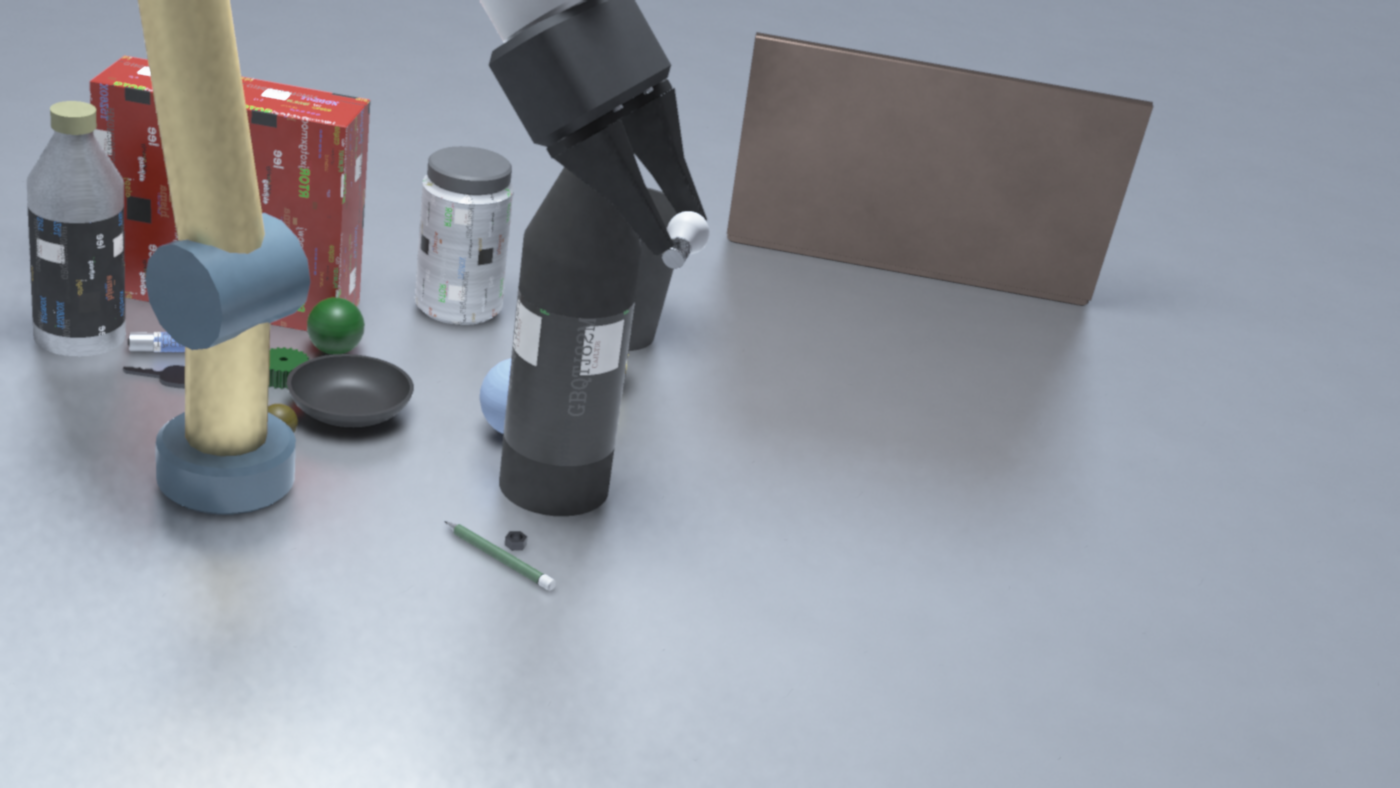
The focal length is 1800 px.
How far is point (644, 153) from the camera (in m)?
0.92
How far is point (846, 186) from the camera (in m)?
1.58
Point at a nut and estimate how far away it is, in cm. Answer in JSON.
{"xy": [516, 540], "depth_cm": 116.6}
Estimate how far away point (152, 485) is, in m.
1.18
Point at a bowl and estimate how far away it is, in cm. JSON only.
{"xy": [350, 389], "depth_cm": 130.9}
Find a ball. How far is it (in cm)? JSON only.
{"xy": [335, 326], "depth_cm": 133.3}
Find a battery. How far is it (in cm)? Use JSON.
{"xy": [153, 342], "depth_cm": 131.7}
